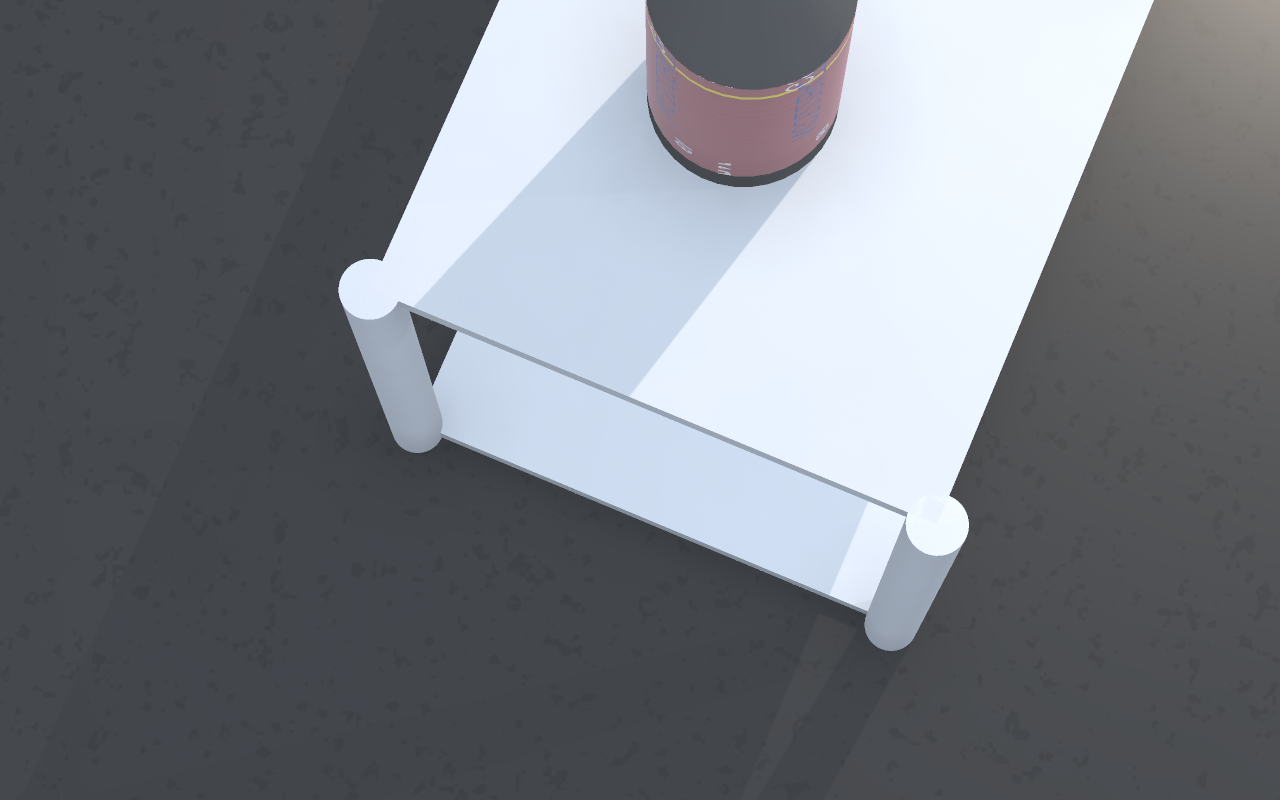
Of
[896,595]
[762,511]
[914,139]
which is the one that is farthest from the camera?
[762,511]

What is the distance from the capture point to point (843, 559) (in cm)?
151.7

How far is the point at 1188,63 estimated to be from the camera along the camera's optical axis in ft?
5.14

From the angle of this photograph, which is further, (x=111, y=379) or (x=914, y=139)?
(x=111, y=379)

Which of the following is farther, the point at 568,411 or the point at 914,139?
the point at 568,411

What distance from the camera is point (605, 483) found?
4.999ft

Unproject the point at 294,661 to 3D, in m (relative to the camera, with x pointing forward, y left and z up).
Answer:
(1.520, 0.142, -0.108)

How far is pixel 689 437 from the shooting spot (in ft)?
5.01

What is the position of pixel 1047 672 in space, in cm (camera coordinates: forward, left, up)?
(151.7, -16.8, -11.2)

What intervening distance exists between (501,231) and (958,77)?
0.17 m

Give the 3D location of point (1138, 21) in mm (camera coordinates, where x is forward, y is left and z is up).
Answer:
(1301, -176, 133)

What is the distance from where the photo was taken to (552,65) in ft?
4.26

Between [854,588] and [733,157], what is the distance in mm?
313

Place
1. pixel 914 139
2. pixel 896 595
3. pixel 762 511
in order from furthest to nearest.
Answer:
pixel 762 511 → pixel 896 595 → pixel 914 139

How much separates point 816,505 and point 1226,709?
188 millimetres

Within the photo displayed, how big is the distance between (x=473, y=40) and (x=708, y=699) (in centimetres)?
29.8

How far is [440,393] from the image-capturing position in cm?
153.1

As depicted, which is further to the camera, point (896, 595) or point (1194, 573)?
point (1194, 573)

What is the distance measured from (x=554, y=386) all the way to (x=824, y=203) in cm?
27.0

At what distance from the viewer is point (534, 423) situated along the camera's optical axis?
1.53 m

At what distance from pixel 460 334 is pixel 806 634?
0.19 meters

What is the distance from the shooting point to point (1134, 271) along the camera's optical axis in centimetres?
155.0

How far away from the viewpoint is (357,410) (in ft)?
5.05
